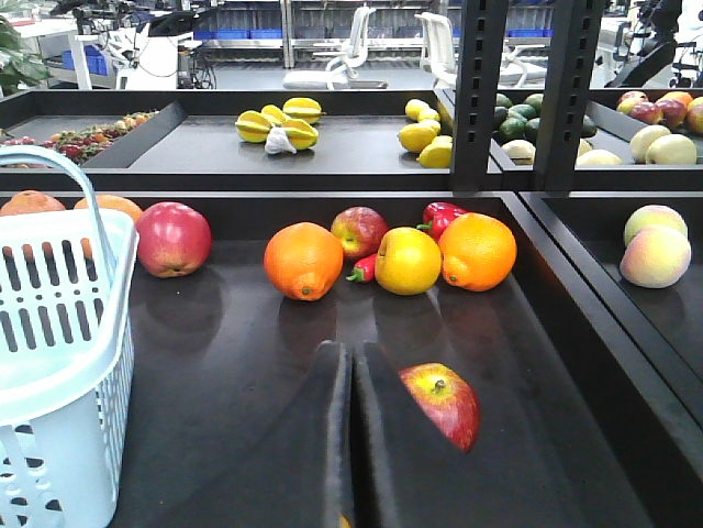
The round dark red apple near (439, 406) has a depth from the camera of 397 mm.
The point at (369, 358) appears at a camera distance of 107 mm.
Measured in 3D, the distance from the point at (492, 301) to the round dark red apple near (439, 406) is 287 mm.
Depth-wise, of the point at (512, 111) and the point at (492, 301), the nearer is the point at (492, 301).
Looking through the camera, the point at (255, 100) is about 1499 mm away.
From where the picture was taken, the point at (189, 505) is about 60 mm away.
